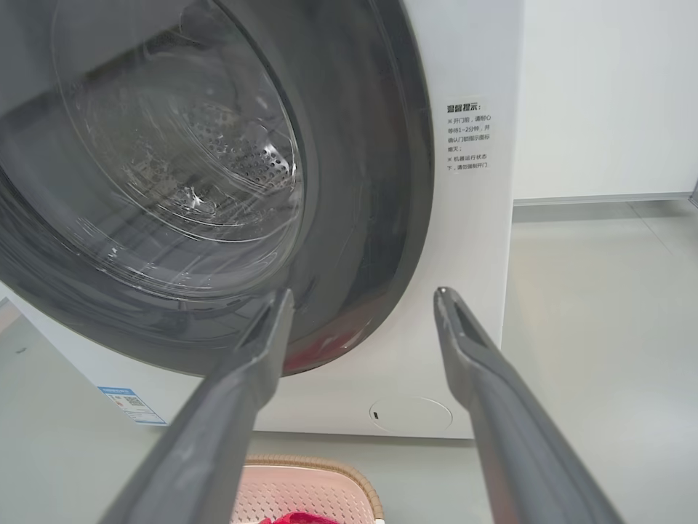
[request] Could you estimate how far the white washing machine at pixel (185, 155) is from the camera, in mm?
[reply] That's 342 millimetres.
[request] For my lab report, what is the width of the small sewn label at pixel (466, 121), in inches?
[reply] roughly 1.4 inches
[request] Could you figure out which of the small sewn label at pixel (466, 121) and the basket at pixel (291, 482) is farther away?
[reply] The basket lies farther out.
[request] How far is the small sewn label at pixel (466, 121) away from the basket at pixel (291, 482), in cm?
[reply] 41.9 centimetres or so.
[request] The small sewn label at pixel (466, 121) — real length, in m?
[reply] 0.051 metres or so.
